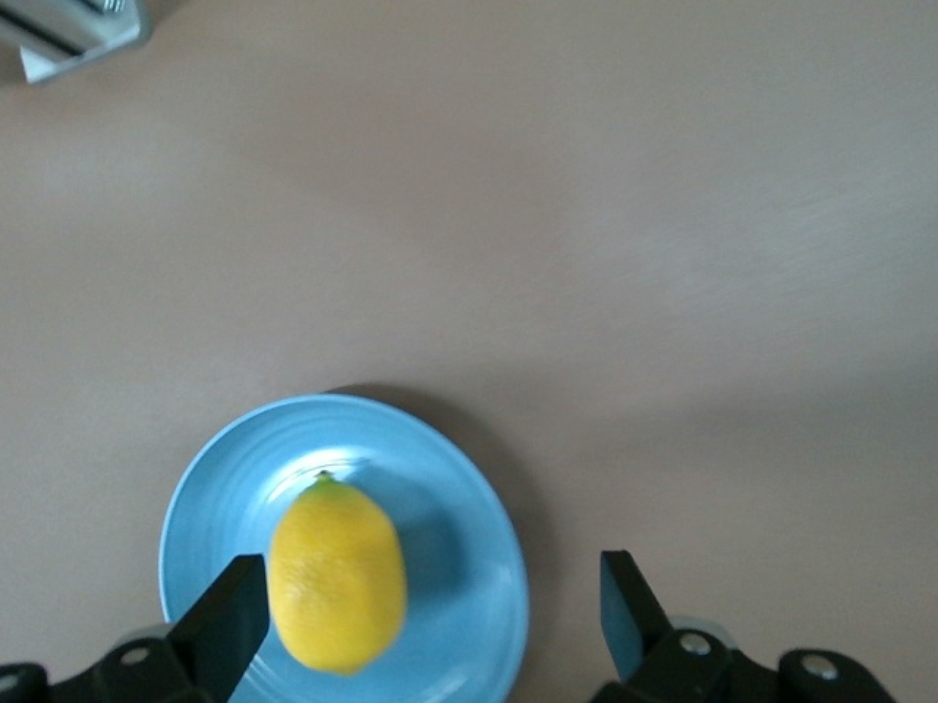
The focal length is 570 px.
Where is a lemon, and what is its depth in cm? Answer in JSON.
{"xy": [337, 579], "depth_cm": 24.5}
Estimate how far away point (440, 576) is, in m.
0.281
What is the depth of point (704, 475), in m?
0.265
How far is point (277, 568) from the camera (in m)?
0.252
